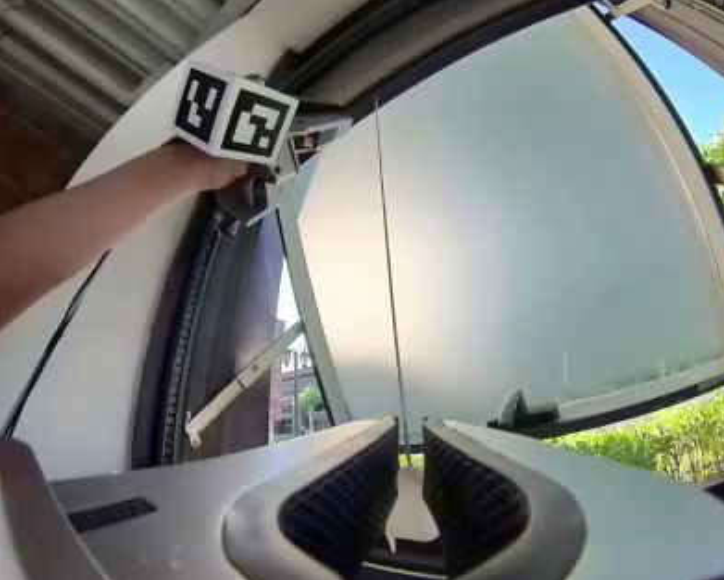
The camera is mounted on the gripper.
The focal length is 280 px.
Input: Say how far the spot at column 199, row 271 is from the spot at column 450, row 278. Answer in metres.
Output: 0.461
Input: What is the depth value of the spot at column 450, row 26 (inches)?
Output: 16.7
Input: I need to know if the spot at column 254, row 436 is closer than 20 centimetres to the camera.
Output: no
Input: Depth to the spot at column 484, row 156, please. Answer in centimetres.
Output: 43.9
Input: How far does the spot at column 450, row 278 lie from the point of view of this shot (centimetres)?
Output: 48.2
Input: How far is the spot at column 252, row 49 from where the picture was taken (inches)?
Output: 35.1
